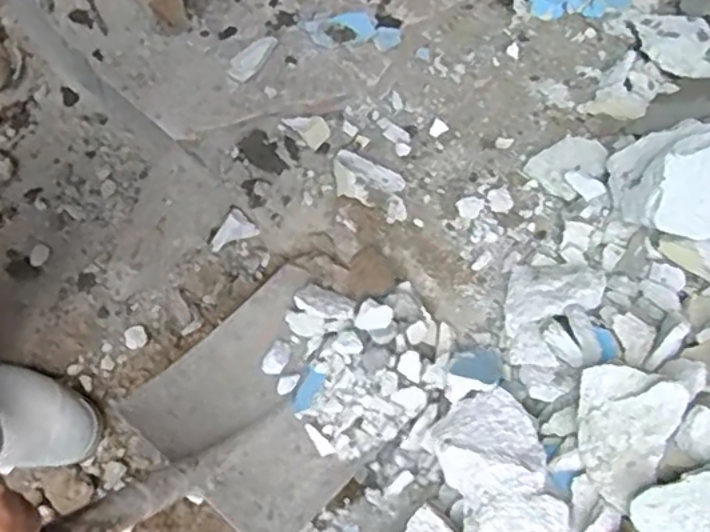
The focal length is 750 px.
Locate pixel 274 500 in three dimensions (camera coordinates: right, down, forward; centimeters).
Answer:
(-8.4, 24.5, 78.7)

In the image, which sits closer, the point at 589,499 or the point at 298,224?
the point at 589,499

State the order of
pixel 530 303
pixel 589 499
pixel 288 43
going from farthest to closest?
pixel 288 43 > pixel 530 303 > pixel 589 499

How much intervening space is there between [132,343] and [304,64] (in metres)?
0.445

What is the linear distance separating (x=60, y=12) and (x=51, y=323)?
0.419 m

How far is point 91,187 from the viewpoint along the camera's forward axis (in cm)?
105.4

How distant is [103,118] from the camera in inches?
43.49

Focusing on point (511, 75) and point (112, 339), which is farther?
point (511, 75)

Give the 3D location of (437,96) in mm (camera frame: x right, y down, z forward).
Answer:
(118, -242, 1073)

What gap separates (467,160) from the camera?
3.326 feet

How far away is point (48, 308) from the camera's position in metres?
0.949

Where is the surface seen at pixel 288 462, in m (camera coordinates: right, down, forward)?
(-0.073, 0.216, 0.832)

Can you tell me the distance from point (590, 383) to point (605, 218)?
0.284m

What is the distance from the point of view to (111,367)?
3.101ft

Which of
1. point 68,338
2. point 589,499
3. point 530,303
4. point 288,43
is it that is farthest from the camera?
point 288,43

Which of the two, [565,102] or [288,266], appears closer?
[288,266]

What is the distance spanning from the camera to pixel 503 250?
951mm

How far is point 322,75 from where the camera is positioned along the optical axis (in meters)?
1.053

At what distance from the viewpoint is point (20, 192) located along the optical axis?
3.454 ft

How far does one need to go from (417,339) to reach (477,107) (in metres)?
0.387

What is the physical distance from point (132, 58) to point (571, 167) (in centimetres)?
61.5

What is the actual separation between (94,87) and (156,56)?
13.8 cm

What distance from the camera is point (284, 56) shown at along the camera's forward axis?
1.061 metres
